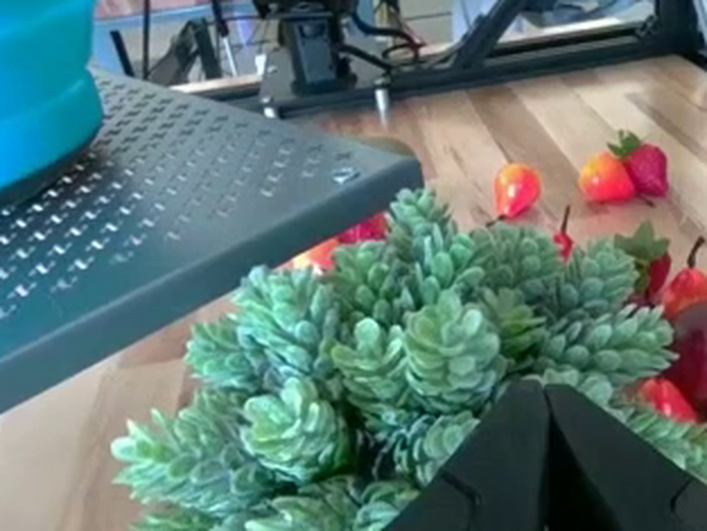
**Question:** Ranking point 685,177 and point 599,249 by distance from the camera, which comes out farther?
**Answer:** Point 685,177, by depth.

**Question:** quick q: point 563,333 under 9 centimetres from the cam?
**Answer:** no

**Question:** Is point 294,471 nearer than 20 centimetres to the camera or not?
**Answer:** yes

**Question:** distance camera point 590,211
Use cm. No need to be exact.
**Answer:** Its depth is about 50 centimetres.

**Question:** Taking 30 centimetres as the threshold, is point 166,358 beyond it from the camera?
**Answer:** yes

